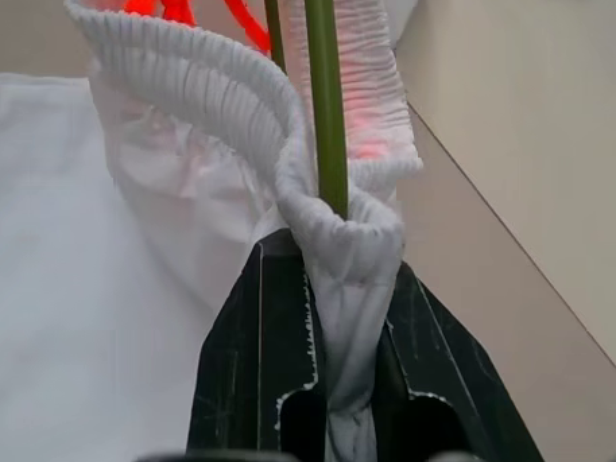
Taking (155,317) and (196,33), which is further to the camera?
(155,317)

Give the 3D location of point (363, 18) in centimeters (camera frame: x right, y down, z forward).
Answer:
(1.2, -4.7, 11.7)

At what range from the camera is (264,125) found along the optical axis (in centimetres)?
9.5

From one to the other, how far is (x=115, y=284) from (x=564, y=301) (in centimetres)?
23.0

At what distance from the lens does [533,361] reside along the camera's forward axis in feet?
0.887

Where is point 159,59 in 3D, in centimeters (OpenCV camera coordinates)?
(-2.8, -3.2, 9.7)

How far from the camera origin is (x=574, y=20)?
0.401 meters

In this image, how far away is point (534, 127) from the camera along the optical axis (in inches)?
13.35

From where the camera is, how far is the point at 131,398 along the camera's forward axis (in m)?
0.201

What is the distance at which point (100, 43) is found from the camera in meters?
0.101

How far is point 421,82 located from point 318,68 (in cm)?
26.7

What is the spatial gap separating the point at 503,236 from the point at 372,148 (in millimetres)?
214

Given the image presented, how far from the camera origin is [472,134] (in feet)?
1.049

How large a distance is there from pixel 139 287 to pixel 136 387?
3.9 centimetres

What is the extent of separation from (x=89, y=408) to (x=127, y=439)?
18mm

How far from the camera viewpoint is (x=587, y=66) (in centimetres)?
38.2

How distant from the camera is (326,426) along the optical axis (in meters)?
0.064

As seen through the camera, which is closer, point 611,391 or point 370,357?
point 370,357

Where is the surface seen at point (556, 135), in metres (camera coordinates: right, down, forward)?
(0.157, -0.061, 0.342)

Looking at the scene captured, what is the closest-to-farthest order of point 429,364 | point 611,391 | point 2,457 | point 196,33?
point 429,364, point 196,33, point 2,457, point 611,391

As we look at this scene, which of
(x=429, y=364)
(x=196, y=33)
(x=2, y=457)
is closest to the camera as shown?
(x=429, y=364)

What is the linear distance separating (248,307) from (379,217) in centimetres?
2.0

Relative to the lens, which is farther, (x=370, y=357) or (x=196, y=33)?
(x=196, y=33)
